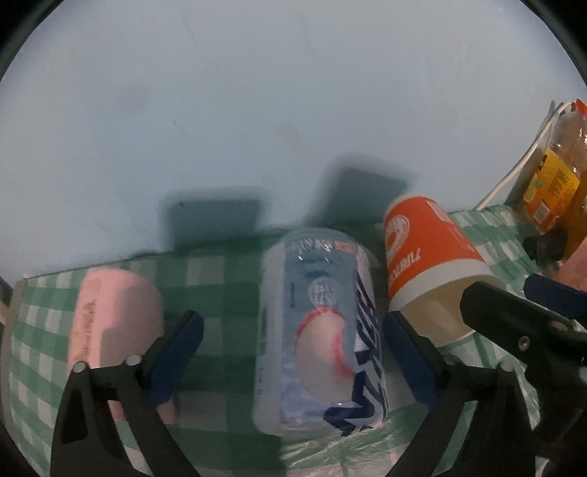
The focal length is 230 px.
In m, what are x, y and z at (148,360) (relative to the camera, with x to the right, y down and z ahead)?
(-0.054, 0.043, 0.064)

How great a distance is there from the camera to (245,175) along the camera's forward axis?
6.42 inches

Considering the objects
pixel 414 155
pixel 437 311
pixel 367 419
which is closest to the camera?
pixel 367 419

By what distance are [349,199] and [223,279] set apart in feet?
0.43

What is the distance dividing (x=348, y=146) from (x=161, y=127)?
0.447ft

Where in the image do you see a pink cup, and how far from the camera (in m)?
[114,330], 0.085 m

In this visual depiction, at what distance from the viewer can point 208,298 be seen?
16.7 cm

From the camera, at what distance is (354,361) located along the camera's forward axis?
8.0cm

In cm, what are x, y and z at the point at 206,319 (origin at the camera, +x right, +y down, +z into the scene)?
(-6.4, 5.5, 15.6)

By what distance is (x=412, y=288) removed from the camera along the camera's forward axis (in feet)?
0.34

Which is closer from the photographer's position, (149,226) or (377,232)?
(149,226)

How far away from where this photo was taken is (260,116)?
12.9 cm

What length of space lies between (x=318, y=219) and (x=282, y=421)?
0.17 meters

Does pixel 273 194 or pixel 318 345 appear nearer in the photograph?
pixel 318 345

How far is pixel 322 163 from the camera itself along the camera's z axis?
0.548 feet

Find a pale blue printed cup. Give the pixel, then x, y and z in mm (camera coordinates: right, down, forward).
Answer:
[322, 330], at (13, 35, 89)

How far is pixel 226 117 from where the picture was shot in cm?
12.5

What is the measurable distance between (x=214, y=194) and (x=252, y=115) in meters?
0.07

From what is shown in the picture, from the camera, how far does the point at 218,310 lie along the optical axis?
16.0 cm
